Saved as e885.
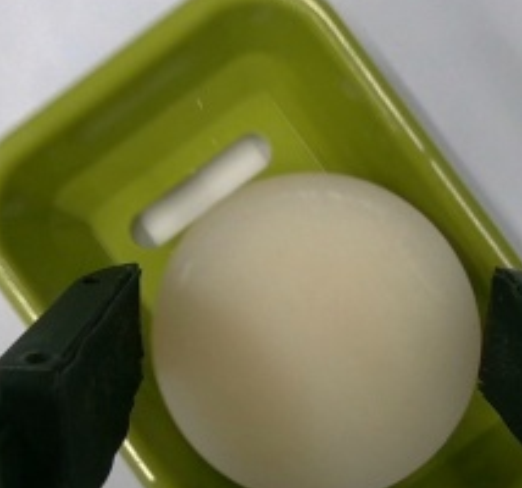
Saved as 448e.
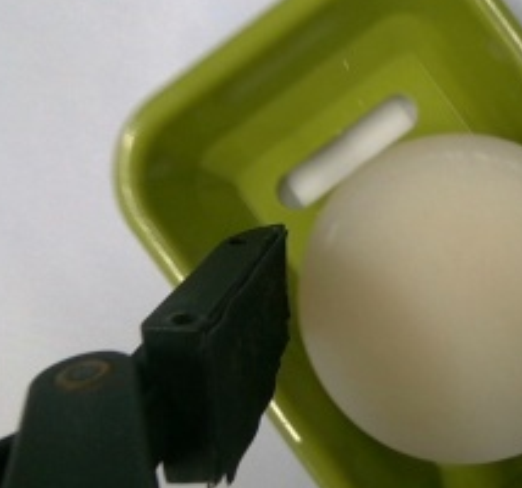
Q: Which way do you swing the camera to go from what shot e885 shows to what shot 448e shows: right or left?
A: left
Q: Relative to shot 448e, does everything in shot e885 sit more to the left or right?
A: left
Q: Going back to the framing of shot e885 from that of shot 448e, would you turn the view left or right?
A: right
